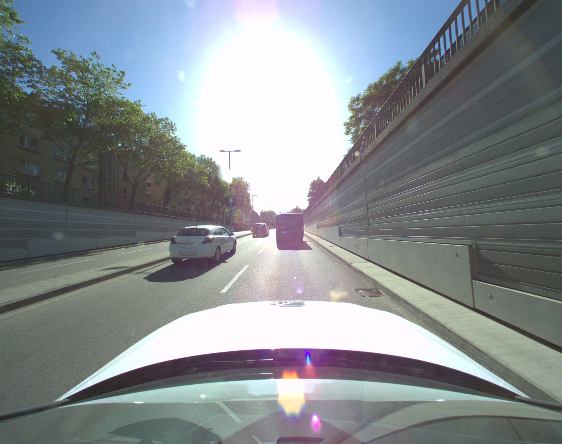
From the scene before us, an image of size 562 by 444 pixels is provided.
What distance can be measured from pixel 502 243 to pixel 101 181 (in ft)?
138

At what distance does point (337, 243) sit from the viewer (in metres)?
11.7

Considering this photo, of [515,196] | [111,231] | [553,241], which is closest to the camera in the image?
[553,241]

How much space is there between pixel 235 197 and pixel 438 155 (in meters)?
63.9

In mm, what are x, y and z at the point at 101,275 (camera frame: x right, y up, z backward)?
(-4987, -1469, -5726)

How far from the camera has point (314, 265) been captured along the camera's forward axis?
7.48 meters

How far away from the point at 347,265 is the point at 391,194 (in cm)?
291

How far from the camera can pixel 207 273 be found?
6.40 m

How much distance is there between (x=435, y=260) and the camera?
3.84 metres

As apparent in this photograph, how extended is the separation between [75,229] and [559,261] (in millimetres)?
20432

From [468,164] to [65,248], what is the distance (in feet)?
64.1

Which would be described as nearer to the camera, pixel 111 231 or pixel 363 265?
pixel 363 265

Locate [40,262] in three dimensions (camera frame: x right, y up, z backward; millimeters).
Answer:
(-13022, -2189, -11217)

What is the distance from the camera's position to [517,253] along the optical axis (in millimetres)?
2500

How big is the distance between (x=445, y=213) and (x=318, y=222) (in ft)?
49.8

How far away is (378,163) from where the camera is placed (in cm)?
607

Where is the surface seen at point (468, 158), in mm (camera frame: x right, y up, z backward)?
(2707, 906, -3096)

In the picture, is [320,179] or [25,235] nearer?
[25,235]

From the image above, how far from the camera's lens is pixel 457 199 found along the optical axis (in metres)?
3.35

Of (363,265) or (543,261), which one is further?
(363,265)

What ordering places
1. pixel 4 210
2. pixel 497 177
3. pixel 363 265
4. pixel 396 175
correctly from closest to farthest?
pixel 497 177
pixel 396 175
pixel 363 265
pixel 4 210

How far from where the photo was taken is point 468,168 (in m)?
3.13

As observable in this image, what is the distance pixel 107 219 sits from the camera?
1645 cm
